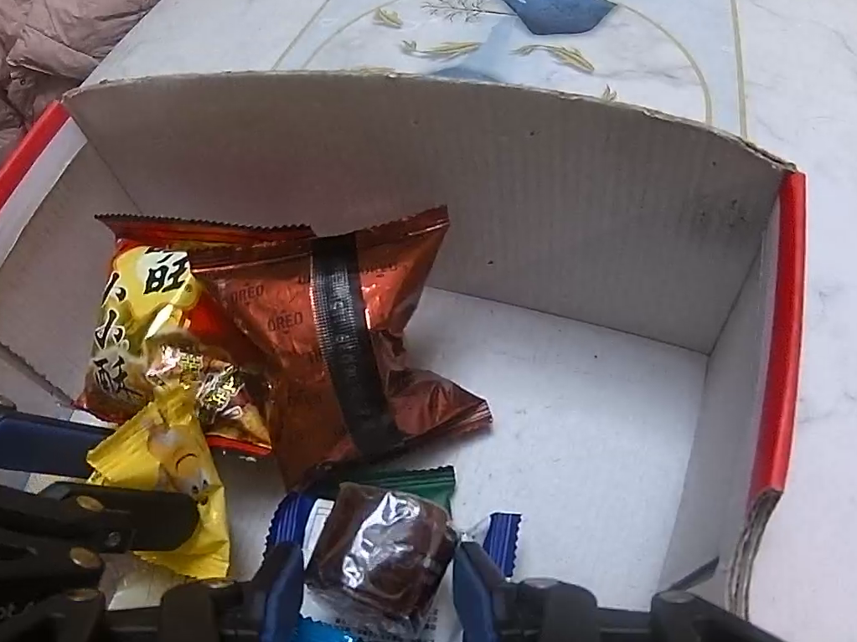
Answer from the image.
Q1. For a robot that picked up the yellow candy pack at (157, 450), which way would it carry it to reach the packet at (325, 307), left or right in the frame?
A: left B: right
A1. B

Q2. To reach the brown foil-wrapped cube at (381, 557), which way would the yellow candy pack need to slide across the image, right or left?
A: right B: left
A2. A

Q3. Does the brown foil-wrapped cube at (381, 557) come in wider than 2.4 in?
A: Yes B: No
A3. B

